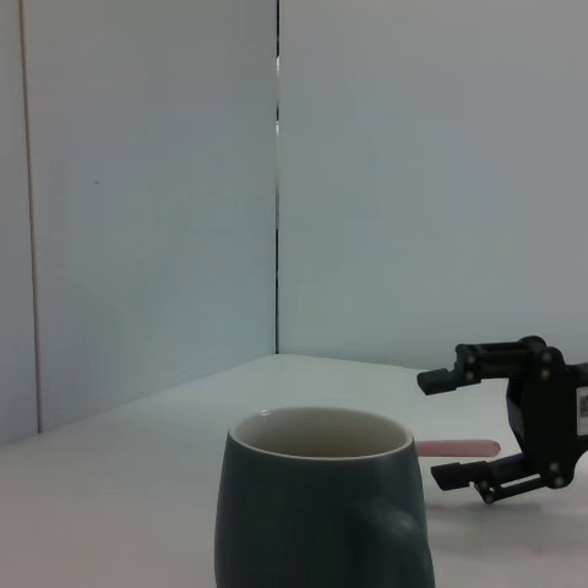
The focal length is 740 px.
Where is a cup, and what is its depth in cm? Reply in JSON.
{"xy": [322, 507], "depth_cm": 27.5}
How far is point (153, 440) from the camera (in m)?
0.611
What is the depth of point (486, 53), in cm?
81.8
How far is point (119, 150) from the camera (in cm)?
69.2
